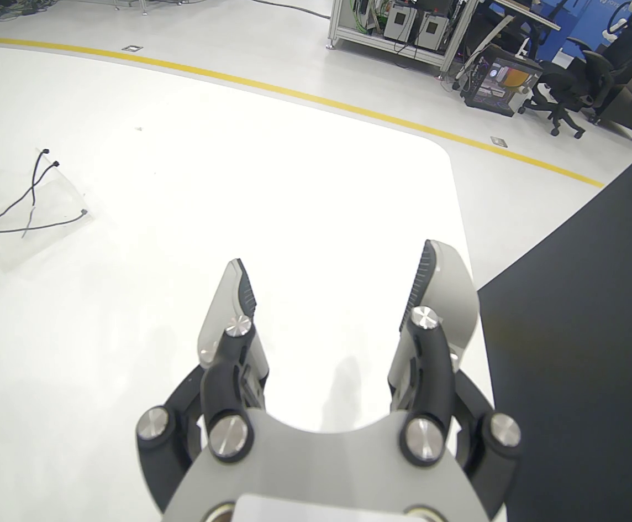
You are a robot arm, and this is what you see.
| pixel (191,27) distance from lens | 242.3 cm. |
| depth reading for pixel (138,405) | 19.5 cm. |
| camera range to pixel (448,174) | 43.3 cm. |
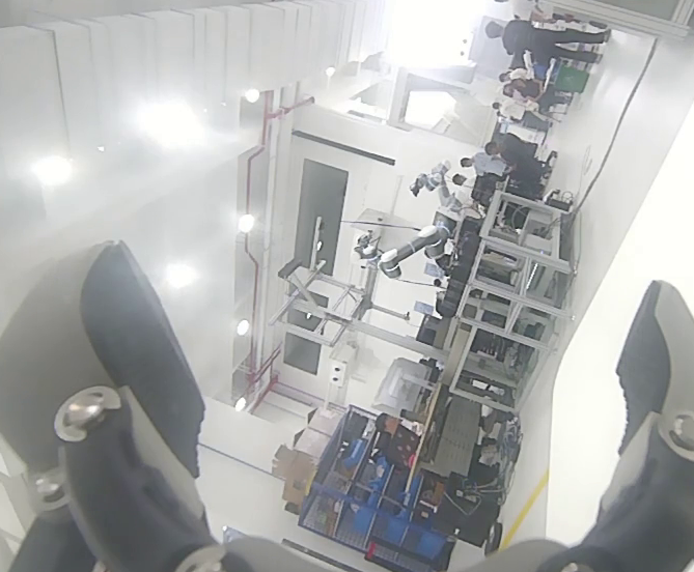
| pixel (571,64) distance from lens | 493.8 cm. |
| depth reading for pixel (444,134) | 568.6 cm. |
| camera range to pixel (528,334) | 414.5 cm. |
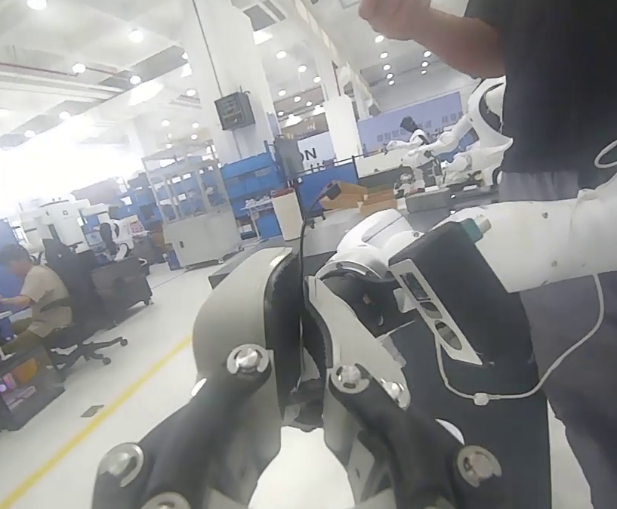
| pixel (451,293) distance from lens | 17.8 cm. |
| depth reading for pixel (102,151) | 677.4 cm. |
| camera range to pixel (5,185) | 578.7 cm. |
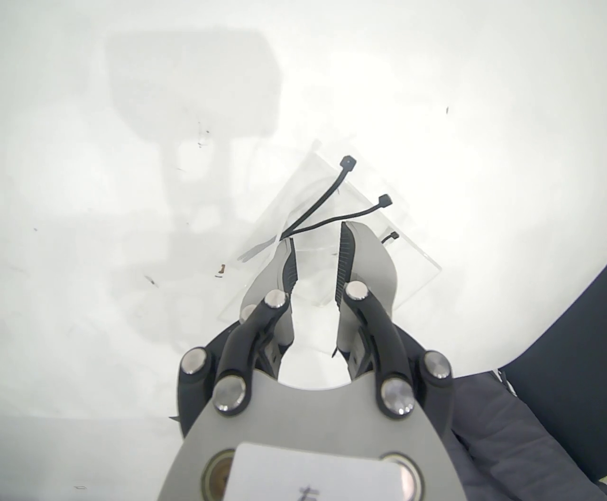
| pixel (255,362) distance from lens | 6.9 cm. |
| depth reading for pixel (208,387) | 6.7 cm. |
| camera range to pixel (538,19) | 10.9 cm. |
